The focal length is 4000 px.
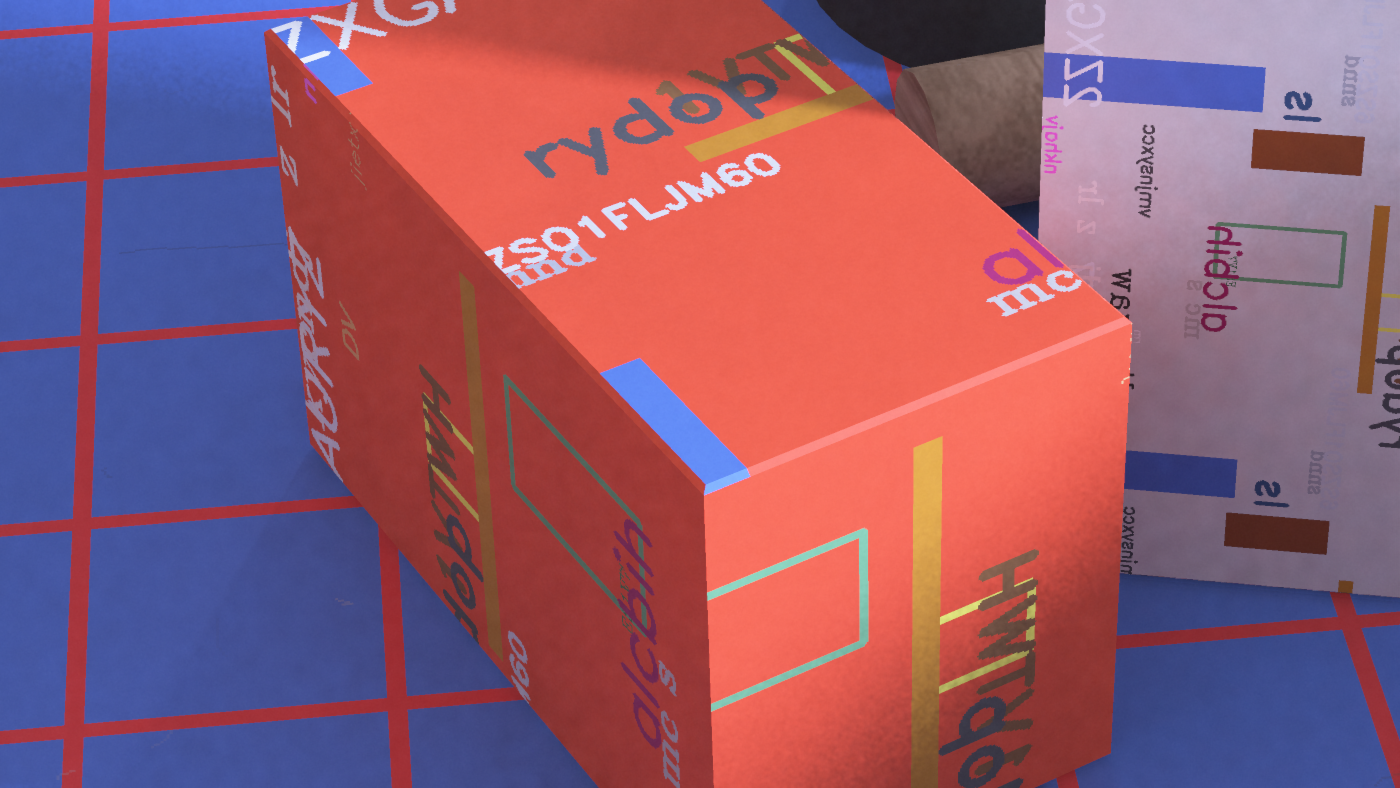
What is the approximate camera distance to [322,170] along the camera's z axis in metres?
0.57

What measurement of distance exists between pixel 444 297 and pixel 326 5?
18.5cm

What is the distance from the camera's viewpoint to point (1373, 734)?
558 mm

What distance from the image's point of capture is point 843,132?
1.780 ft

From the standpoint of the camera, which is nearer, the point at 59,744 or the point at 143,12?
the point at 59,744

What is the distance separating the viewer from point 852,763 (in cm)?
52.7

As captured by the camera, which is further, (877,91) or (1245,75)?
(877,91)

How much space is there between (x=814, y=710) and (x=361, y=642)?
3.51 inches

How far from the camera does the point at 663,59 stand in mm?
558

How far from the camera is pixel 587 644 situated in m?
0.54

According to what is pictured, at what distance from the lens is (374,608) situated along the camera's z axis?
58.5 centimetres

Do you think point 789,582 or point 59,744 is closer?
point 789,582

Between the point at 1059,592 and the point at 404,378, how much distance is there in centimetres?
10.0

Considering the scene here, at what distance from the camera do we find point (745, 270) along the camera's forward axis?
0.52m

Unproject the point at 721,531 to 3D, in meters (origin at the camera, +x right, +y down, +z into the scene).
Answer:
(0.003, 0.017, 0.489)

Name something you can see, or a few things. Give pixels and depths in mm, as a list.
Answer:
- box [705,392]: 499 mm

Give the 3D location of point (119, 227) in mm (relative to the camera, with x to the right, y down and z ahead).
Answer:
(-96, -28, 661)
